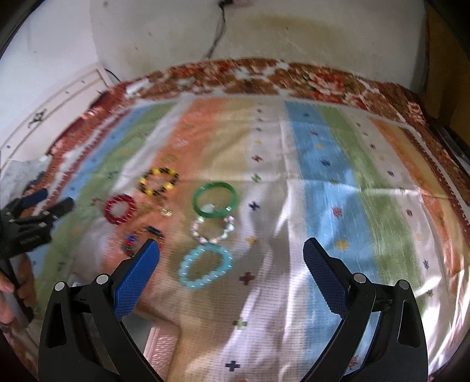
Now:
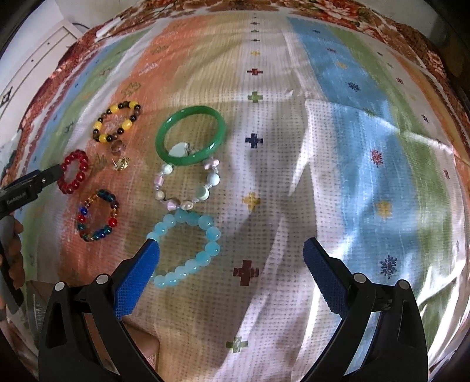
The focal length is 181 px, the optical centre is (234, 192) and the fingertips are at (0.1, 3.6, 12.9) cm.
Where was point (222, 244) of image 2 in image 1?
[232, 263]
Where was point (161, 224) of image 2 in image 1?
[194, 251]
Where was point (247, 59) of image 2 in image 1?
[252, 147]
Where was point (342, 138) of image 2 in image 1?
[310, 202]
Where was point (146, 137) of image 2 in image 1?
[184, 197]
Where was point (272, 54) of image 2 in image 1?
[270, 143]
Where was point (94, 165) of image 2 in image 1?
[141, 209]
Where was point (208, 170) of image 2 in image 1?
[226, 222]
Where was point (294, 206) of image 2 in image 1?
[276, 243]
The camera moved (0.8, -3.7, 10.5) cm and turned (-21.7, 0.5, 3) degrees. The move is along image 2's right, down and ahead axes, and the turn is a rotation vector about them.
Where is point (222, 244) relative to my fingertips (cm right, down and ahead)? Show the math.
Same point in image 1: (232, 263)
Lens distortion: too large to triangulate
Depth by eye ≈ 13.7 cm
Right of the camera = (x − centre x) × depth ÷ focal length = (222 − 234) × 13.7 ÷ 181 = -0.9 cm
Down from the camera = (y − centre y) × depth ÷ focal length = (244 − 192) × 13.7 ÷ 181 = 3.9 cm
From the fingertips = (right, down, depth) − fingertips = (-0.9, 3.9, 13.7) − (0.1, 3.6, 12.9) = (-1.0, 0.3, 0.8) cm
Between the fingers? maybe
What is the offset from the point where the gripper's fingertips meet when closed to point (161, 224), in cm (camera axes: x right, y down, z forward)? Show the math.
Same point in image 1: (194, 251)
Lens distortion: small
With the camera's turn undone = (194, 251) rotated by (21.7, -0.5, -3) degrees = (196, 182)
Shift in y = 182 − 224 = -42 px
Pixels from centre = 182 − 192 = -10 px
Depth = (focal length × move down − pixels from centre × move ahead) ÷ shift = (181 × (-3.7) − (-10) × 10.5) ÷ (-42) = (-669.7 − (-105)) ÷ (-42) = -564.7 ÷ (-42) = 13.4 cm
Right of the camera ≈ -5.8 cm
Down from the camera ≈ 2.6 cm
From the fingertips = (right, down, depth) − fingertips = (-5.8, 2.6, 13.4) − (0.1, 3.6, 12.9) = (-5.9, -1.0, 0.5) cm
Between the fingers? no
